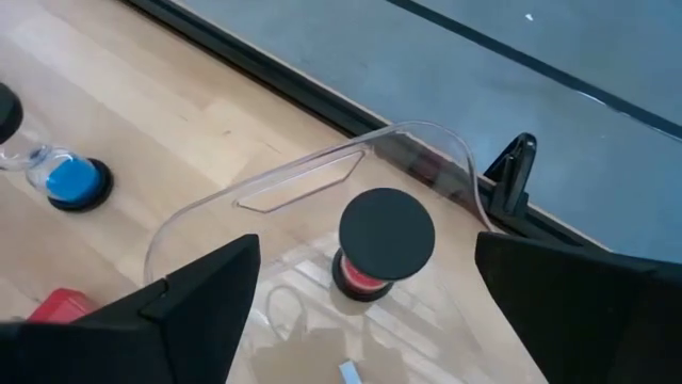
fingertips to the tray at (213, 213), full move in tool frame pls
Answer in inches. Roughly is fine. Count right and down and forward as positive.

[-4, 2, 6]

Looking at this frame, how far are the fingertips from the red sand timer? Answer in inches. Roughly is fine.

2

